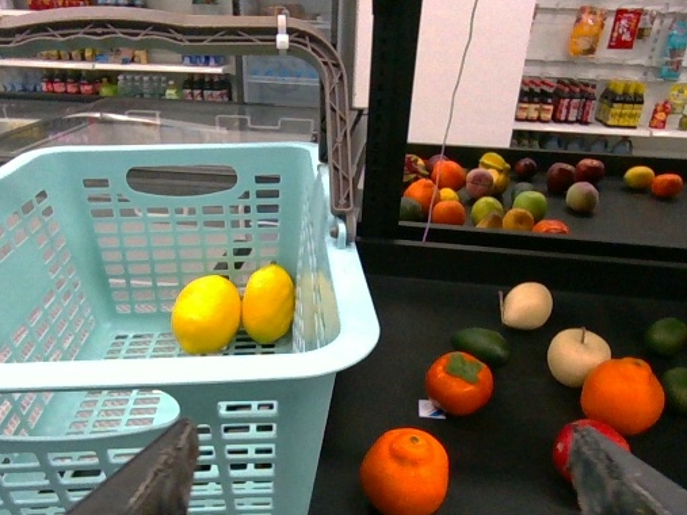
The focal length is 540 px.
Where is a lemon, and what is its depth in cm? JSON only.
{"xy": [206, 313], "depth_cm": 50.8}
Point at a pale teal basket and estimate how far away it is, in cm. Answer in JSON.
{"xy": [44, 270], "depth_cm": 47.5}
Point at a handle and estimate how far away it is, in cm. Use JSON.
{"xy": [19, 35], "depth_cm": 29.5}
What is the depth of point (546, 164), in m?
1.717
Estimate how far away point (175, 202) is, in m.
0.533
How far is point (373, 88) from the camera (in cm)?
92.6
